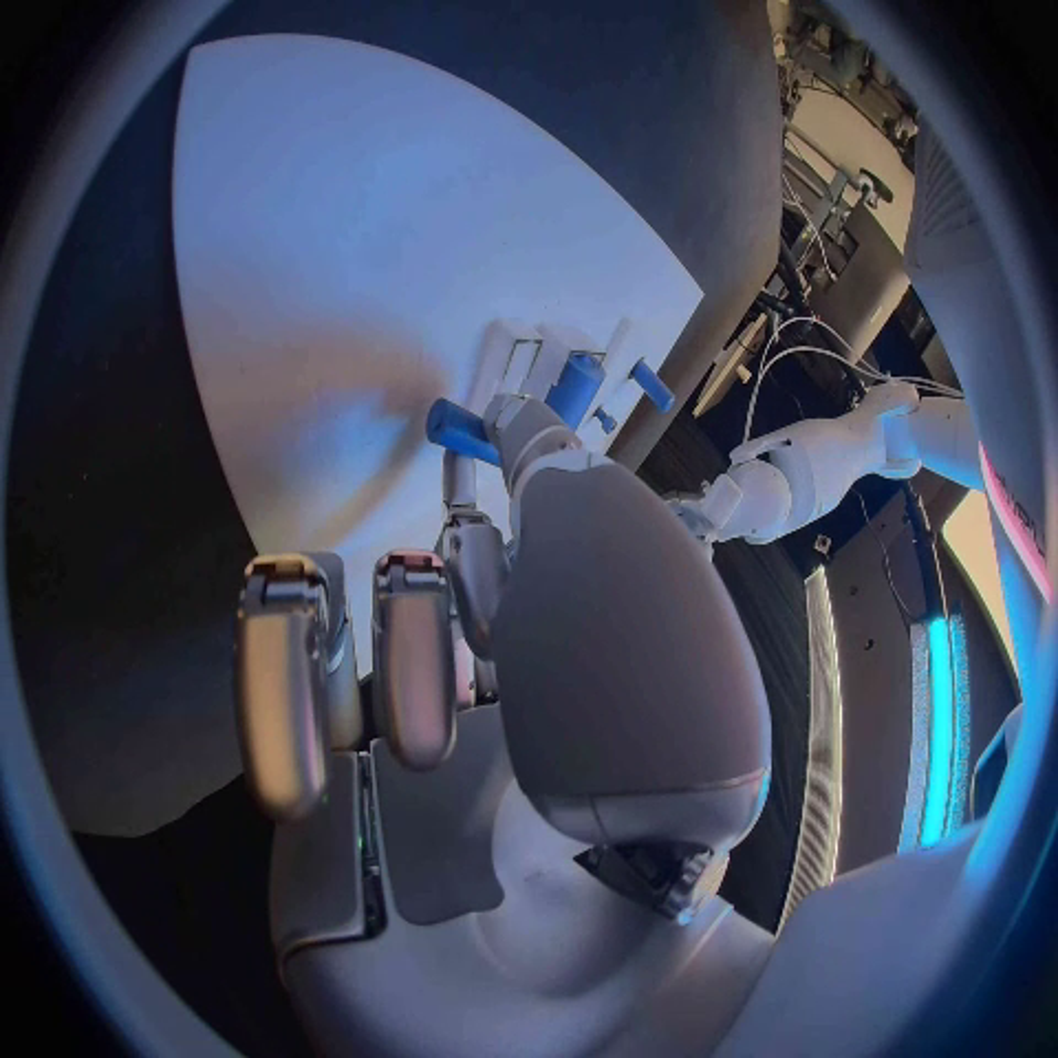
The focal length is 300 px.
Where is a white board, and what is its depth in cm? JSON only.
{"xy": [351, 221], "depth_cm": 5.6}
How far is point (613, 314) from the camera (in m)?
0.170
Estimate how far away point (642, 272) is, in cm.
15.7
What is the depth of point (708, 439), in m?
1.873
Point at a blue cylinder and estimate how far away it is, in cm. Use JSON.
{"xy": [583, 375], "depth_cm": 14.0}
